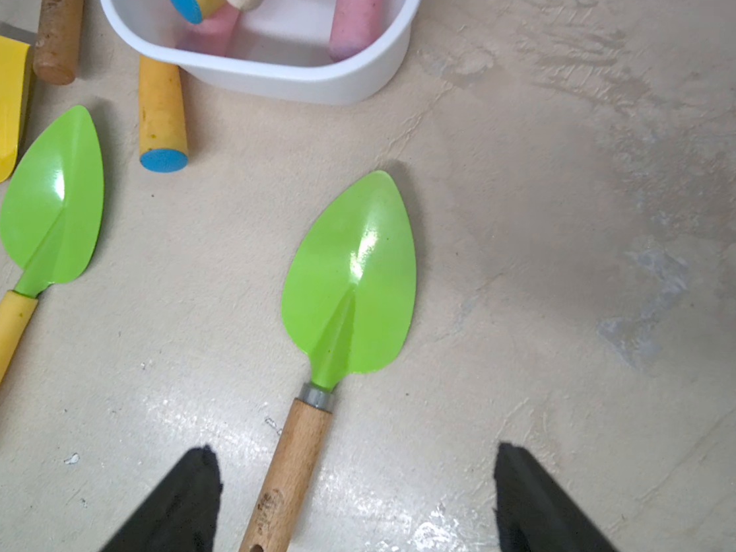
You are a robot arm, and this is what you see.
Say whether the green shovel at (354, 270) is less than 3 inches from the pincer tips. no
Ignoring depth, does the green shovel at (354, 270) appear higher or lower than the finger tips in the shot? higher
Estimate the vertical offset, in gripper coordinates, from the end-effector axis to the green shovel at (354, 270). down 1.8 inches
